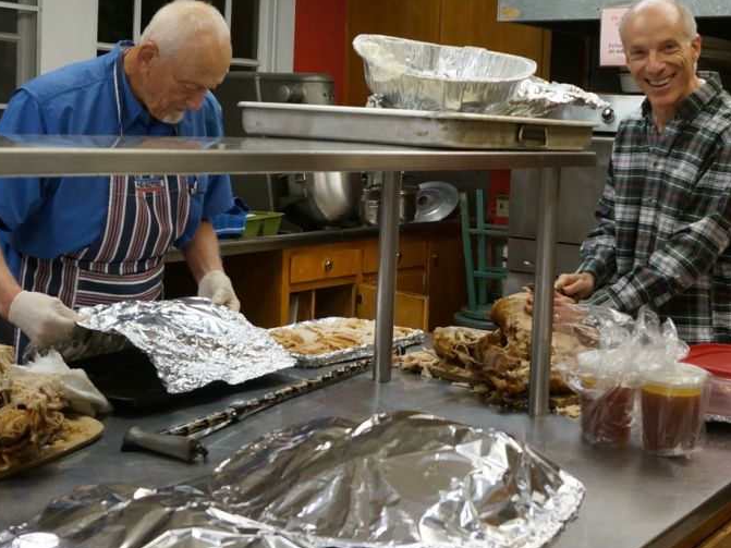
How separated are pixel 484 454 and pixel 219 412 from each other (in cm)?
68

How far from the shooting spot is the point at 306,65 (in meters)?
5.42

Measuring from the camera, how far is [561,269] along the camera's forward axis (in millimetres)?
4410

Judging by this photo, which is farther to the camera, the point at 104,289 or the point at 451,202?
the point at 451,202

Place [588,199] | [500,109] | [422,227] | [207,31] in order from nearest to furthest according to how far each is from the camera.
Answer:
[500,109]
[207,31]
[588,199]
[422,227]

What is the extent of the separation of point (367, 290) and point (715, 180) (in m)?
2.35

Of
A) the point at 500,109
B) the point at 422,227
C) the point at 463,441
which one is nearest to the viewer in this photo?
the point at 463,441

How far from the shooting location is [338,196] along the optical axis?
15.0 ft

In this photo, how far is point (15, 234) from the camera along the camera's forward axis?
2452mm

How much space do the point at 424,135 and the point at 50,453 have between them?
74 cm

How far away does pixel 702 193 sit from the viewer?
2611 millimetres

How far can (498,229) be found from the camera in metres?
5.00

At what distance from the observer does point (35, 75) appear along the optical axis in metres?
4.28

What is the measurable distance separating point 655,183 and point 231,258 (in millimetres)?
2273

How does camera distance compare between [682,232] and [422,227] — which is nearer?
[682,232]

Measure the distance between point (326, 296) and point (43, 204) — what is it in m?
2.57

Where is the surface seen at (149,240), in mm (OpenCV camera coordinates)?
(-520, -81, 2577)

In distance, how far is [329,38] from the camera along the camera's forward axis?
5.55m

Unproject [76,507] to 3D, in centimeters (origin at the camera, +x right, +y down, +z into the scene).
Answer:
(-32, 26, 120)

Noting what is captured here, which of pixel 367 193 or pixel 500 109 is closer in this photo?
pixel 500 109

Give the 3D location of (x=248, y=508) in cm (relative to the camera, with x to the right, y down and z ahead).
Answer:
(-14, 28, 127)

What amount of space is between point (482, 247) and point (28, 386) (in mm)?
3507

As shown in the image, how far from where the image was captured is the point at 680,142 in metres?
2.66
